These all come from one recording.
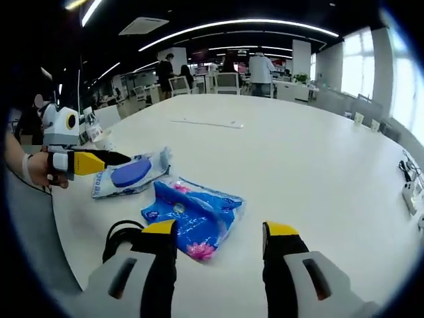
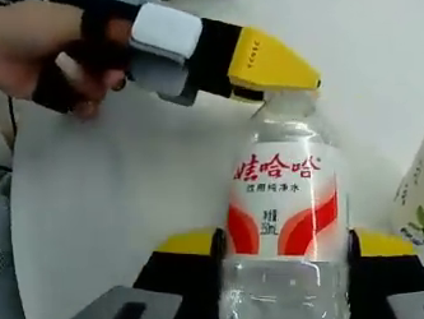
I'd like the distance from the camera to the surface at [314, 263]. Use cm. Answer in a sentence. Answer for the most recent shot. Its depth is about 8.5 cm.
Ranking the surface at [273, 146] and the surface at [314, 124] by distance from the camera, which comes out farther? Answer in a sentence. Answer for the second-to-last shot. I'd go with the surface at [314, 124].
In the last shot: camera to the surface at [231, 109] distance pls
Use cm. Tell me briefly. Around 21.8 cm.
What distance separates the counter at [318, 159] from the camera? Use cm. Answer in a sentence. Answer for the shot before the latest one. I'd say 28.8 cm.
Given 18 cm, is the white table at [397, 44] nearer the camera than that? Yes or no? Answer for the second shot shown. No
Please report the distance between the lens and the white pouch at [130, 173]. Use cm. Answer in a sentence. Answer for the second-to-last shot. That's 26.4 cm.
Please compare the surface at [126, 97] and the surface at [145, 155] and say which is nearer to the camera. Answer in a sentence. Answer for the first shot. The surface at [145, 155] is closest.
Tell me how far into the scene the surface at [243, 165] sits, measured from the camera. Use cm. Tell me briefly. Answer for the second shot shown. Somewhere near 11.0 cm.
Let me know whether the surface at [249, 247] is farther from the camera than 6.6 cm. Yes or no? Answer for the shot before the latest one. Yes
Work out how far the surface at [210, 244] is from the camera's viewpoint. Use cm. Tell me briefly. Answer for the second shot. Looks like 10.1 cm.
